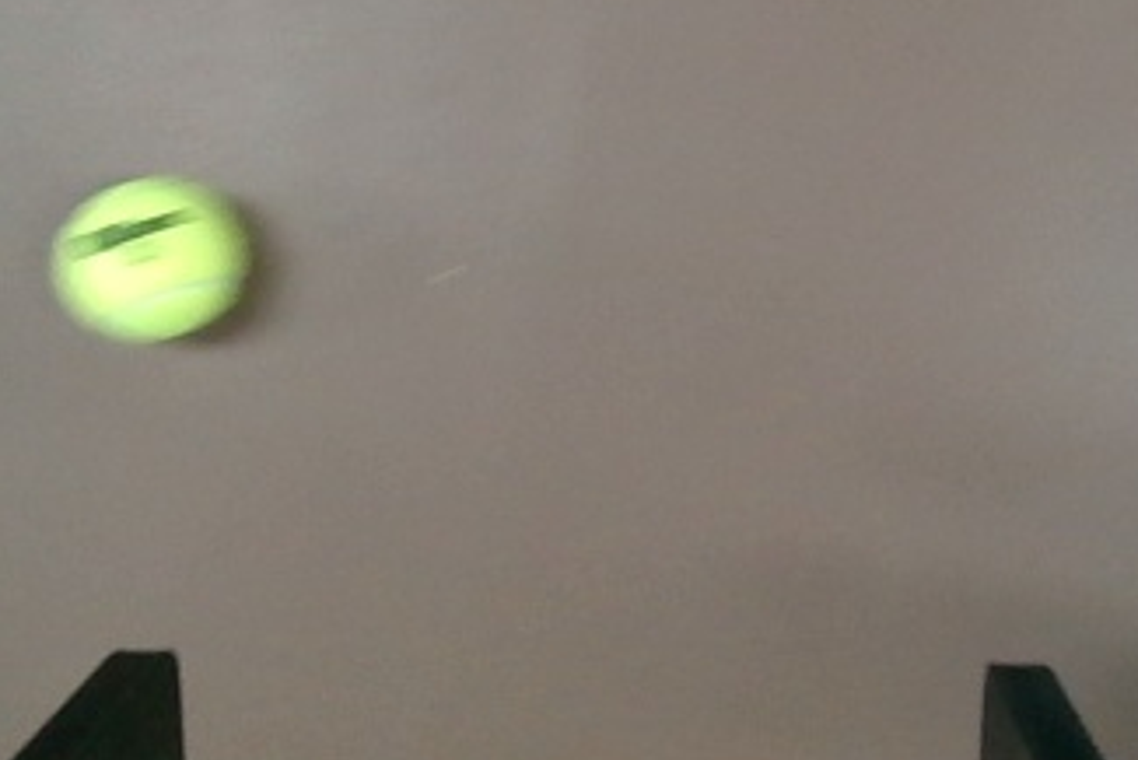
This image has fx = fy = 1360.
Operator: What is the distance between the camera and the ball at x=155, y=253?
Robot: approximately 55.6 cm
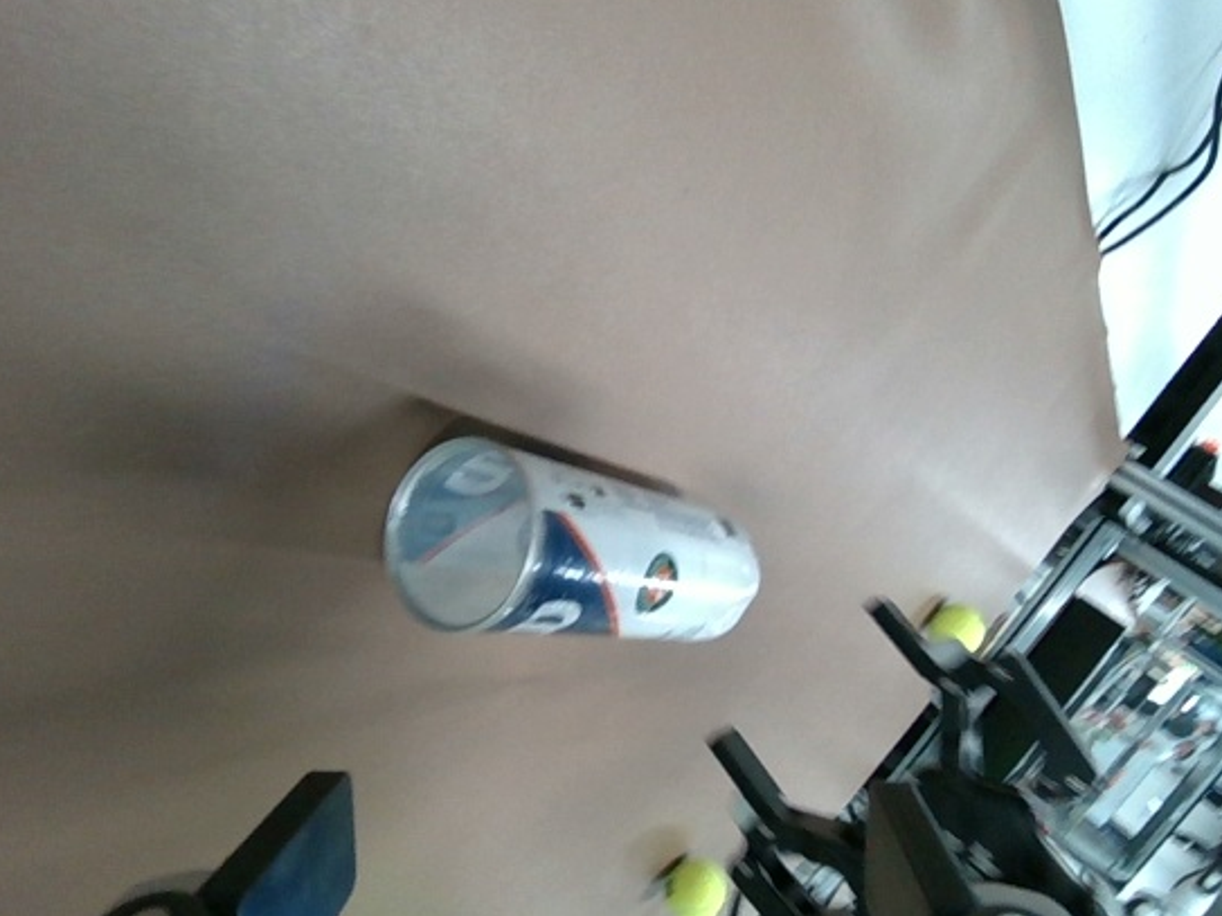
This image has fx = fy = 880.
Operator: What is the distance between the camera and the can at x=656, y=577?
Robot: approximately 39.7 cm
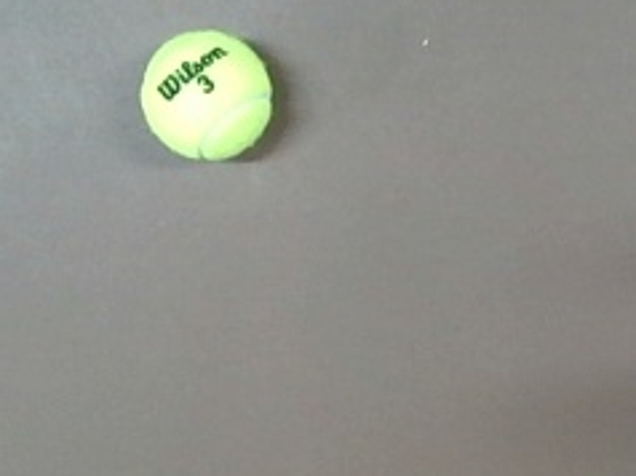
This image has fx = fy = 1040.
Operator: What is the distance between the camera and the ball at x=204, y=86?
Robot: approximately 53.4 cm
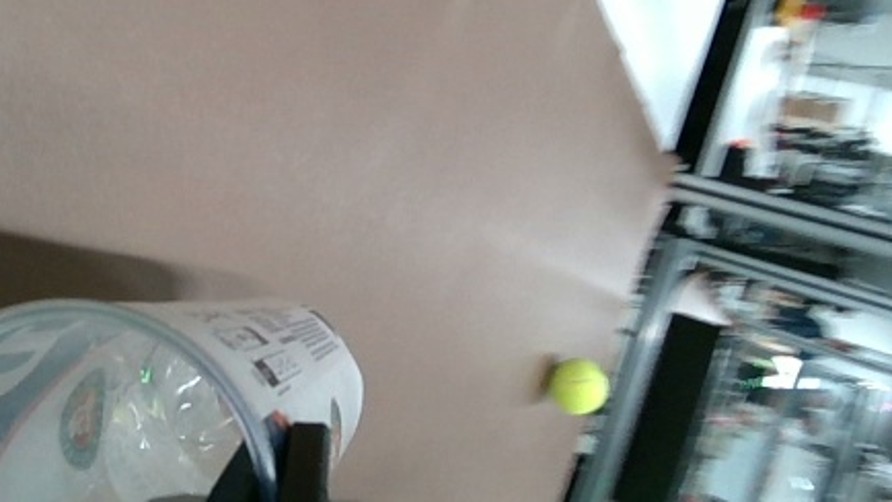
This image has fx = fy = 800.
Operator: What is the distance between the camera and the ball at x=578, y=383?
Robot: approximately 96.9 cm
